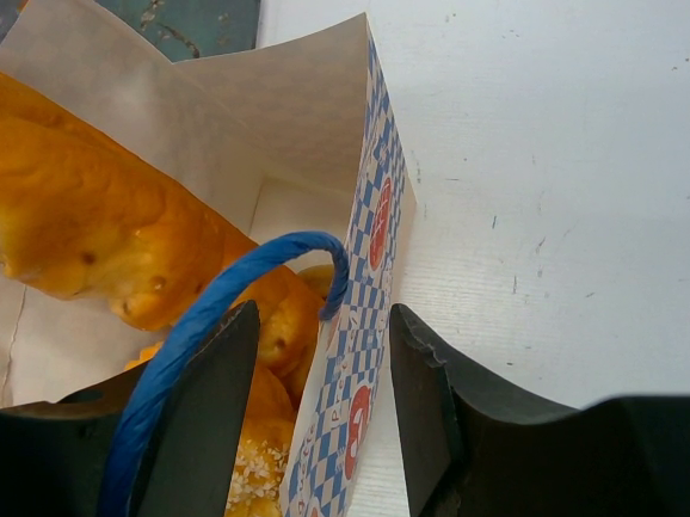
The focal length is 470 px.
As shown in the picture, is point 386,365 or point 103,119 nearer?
point 103,119

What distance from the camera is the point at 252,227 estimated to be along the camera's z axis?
17.52 inches

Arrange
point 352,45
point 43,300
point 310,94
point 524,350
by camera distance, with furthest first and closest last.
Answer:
point 524,350
point 43,300
point 310,94
point 352,45

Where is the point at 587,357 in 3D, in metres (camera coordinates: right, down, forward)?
(0.209, 0.085, 0.400)

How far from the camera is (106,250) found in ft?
0.64

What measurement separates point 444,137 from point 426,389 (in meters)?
0.39

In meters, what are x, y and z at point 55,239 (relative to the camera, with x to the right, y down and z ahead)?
(-0.110, -0.007, 0.176)

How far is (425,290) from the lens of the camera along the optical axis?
426mm

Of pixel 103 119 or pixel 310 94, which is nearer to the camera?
pixel 310 94

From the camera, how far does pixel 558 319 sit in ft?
1.34

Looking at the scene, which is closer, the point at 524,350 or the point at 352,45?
the point at 352,45

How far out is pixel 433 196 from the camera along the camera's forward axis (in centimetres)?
43.9

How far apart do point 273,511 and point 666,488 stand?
0.710 feet

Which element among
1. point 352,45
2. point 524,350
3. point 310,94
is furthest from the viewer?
point 524,350

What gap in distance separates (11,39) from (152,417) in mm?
210

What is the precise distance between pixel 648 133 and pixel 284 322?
1.229 feet

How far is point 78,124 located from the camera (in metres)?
0.18

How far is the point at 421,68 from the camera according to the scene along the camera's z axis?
459 mm

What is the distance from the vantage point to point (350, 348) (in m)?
0.23

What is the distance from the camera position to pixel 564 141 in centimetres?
43.2

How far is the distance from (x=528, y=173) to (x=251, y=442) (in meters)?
0.35

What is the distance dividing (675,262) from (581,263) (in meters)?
0.08

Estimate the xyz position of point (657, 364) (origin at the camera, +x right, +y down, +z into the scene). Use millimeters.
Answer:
(264, 90, 392)
